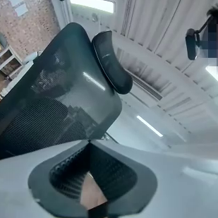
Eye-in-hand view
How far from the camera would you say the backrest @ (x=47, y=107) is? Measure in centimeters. 26.8 cm
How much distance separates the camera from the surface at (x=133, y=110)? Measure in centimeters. 420.6 cm
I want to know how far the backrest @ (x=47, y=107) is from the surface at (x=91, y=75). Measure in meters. 0.206 m
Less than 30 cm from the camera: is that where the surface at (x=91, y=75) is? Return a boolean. false
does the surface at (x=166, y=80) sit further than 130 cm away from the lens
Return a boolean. true
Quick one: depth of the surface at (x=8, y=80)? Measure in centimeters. 199.1 cm
